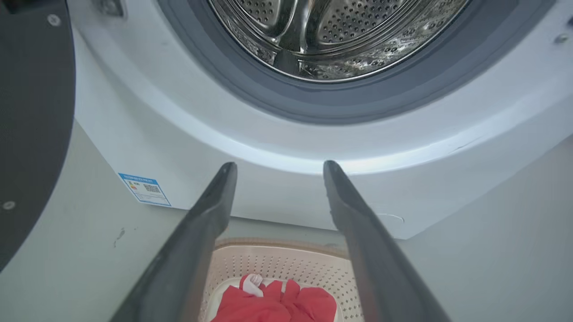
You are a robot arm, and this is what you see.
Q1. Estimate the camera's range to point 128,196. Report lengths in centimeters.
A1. 50.4 centimeters

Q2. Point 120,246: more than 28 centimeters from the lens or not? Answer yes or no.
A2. yes

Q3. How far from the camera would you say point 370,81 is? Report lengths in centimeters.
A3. 29.4 centimeters

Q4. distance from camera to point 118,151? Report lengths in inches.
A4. 13.1 inches

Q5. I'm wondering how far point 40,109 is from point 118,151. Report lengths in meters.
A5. 0.177 meters

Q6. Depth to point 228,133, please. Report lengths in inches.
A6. 12.1 inches

